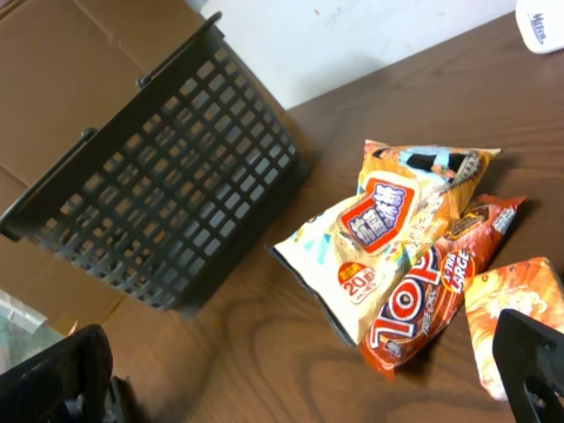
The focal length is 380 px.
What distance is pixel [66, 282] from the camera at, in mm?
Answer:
about 857 mm
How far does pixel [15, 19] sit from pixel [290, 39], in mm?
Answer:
about 566 mm
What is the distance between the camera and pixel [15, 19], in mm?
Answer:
about 769 mm
